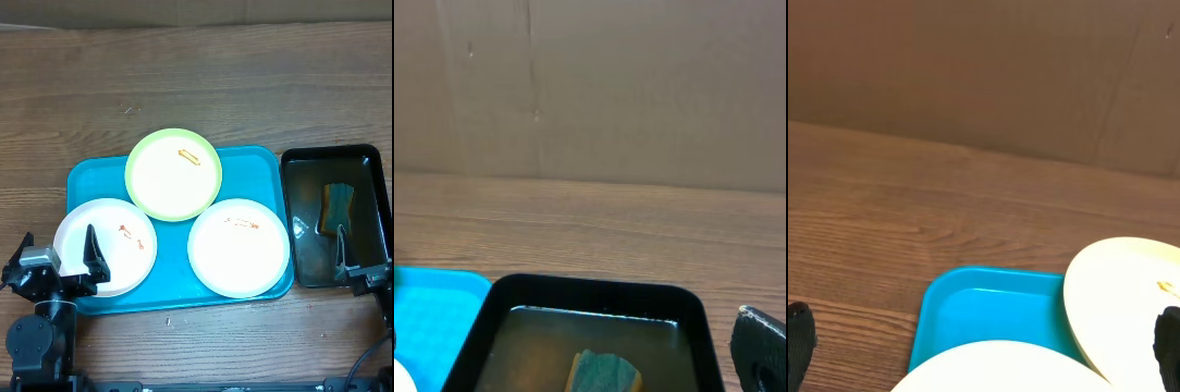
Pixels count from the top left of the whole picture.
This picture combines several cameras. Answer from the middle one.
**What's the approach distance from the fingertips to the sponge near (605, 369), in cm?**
11.9cm

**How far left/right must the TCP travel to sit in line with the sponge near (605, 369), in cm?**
3.4cm right

